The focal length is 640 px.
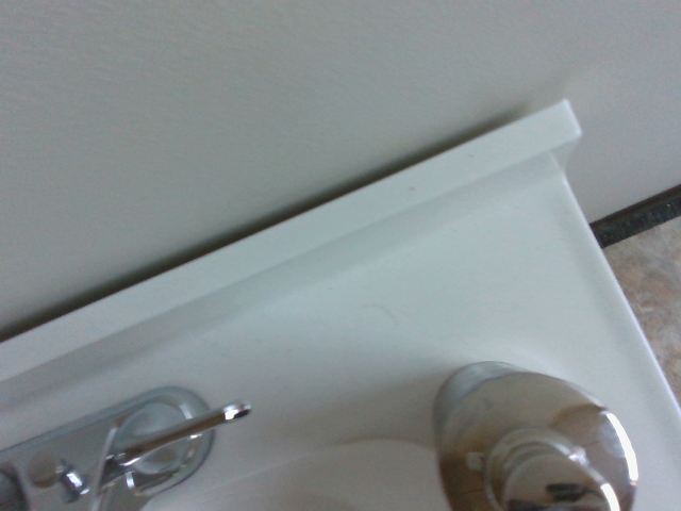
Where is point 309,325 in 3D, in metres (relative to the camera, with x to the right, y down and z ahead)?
(-0.019, 0.044, 0.376)

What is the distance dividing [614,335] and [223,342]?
22.2cm

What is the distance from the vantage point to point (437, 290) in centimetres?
37.1

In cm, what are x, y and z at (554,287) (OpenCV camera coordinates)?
(12.0, 2.2, 36.7)

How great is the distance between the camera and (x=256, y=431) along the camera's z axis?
37.3 centimetres

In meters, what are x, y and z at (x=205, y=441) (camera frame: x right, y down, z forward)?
(-0.078, 0.110, 0.372)

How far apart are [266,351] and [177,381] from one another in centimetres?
5.5

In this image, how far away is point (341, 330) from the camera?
374 mm

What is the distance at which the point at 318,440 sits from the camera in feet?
1.216

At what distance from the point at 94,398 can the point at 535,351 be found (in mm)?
257

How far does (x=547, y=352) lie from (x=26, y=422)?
11.99 inches

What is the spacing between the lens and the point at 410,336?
0.371 m

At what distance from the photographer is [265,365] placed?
37.6 cm

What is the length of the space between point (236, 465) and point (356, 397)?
79 mm

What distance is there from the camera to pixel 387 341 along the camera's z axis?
37.2cm

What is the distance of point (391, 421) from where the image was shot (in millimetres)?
369

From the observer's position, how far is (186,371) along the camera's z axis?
37.9 cm

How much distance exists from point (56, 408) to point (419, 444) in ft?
0.698
